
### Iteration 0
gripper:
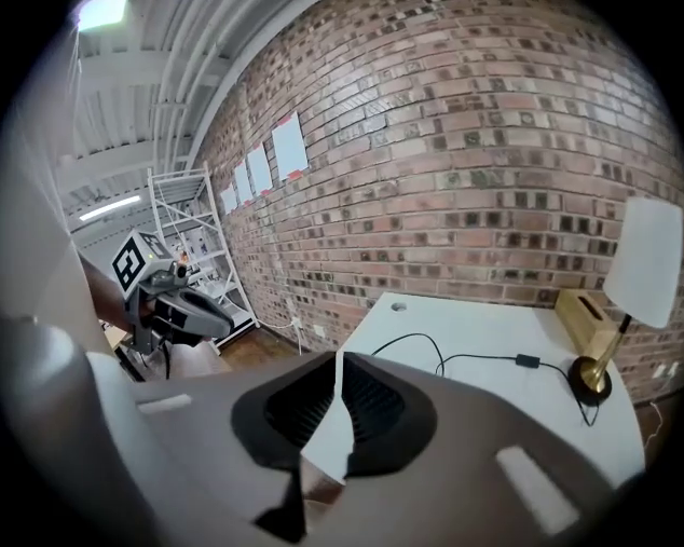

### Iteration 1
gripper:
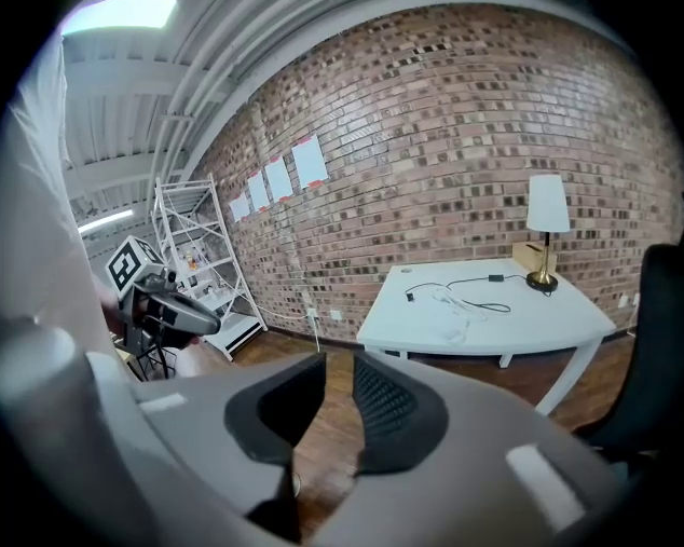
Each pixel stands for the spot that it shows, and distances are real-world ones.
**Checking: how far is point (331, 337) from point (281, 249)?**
roughly 90.2 cm

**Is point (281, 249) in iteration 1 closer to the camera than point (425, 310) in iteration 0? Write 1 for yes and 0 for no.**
0

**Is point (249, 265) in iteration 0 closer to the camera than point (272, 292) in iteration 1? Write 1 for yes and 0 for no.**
1

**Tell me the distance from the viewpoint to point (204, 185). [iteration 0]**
roughly 140.0 cm

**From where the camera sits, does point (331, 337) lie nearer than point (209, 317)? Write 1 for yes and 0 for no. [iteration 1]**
0

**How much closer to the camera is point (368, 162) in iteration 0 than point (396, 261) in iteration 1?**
40.9 cm

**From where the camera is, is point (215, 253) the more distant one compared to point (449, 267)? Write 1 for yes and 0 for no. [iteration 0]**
1

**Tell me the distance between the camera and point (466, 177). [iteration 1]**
roughly 60.0 cm

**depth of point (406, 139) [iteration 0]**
roughly 41.8 cm

